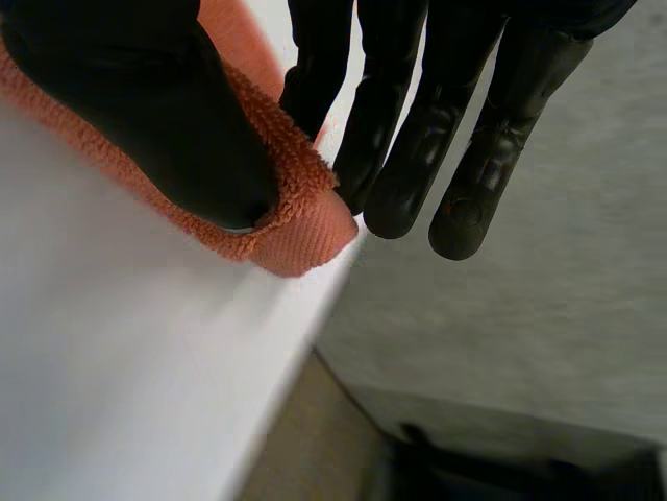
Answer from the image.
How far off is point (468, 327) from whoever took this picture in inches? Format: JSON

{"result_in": 36.0}

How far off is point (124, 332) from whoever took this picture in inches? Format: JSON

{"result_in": 7.4}

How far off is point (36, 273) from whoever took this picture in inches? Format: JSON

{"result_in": 6.2}

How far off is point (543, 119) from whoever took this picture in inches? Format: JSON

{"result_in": 23.5}

